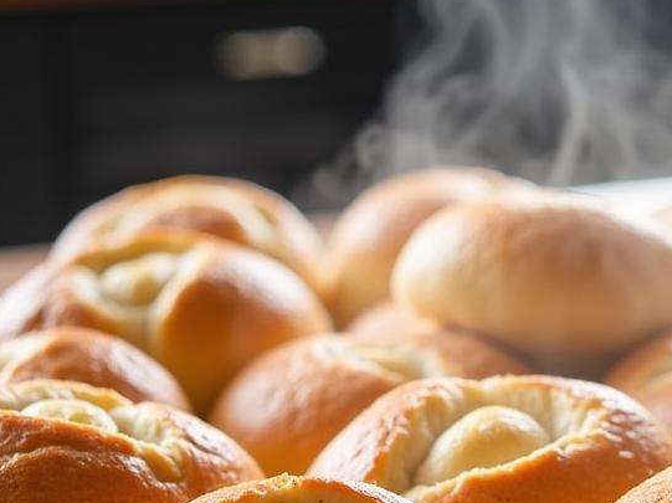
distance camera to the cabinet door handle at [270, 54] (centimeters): 193.1
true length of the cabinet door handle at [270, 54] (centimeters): 8.5
